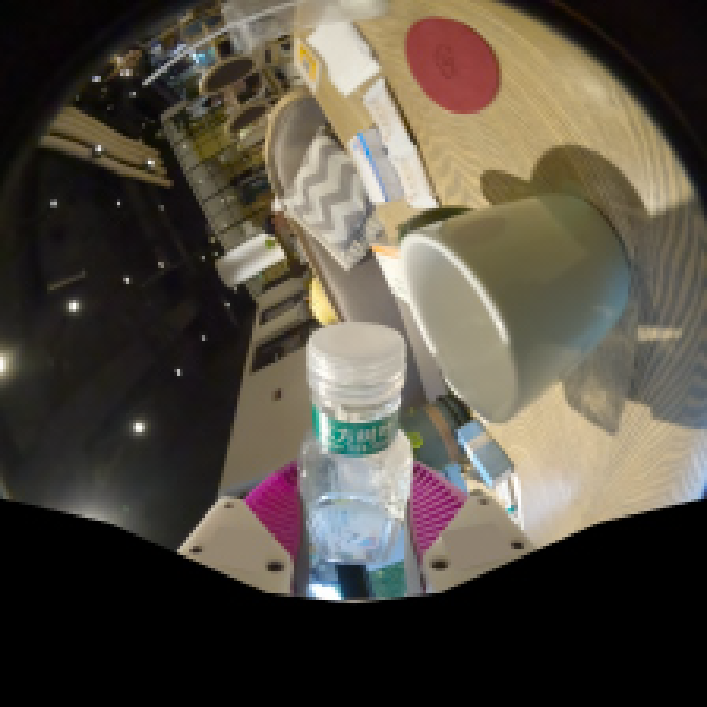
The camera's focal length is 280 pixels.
What's the distance to the surface at (247, 456) from the camera position? Answer: Seen from the camera, the surface at (247, 456) lies at a depth of 223 cm.
What's the range from the camera to the surface at (310, 260)? Answer: Measured from the camera, the surface at (310, 260) is 134 cm away.
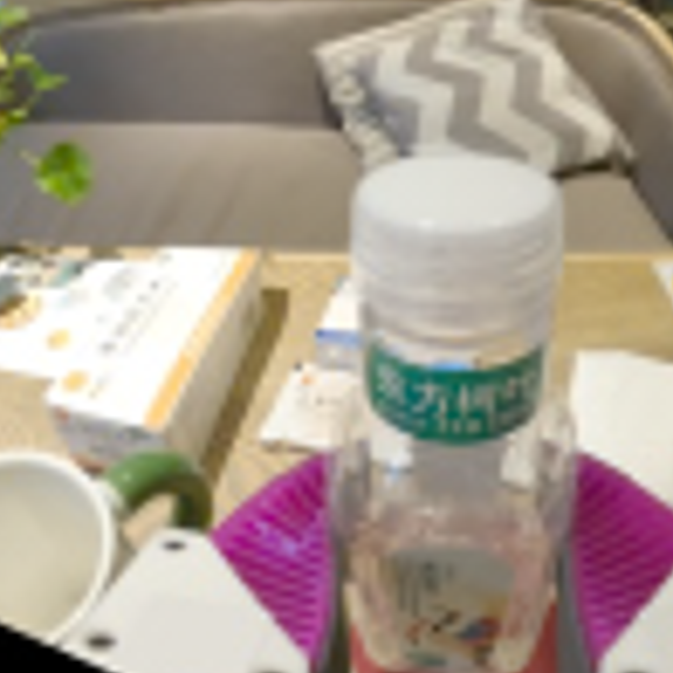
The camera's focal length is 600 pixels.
What's the distance to the surface at (72, 319) from the camera position? Answer: Seen from the camera, the surface at (72, 319) lies at a depth of 42 cm.
What's the range from the camera to the surface at (580, 99)? Answer: Measured from the camera, the surface at (580, 99) is 98 cm away.
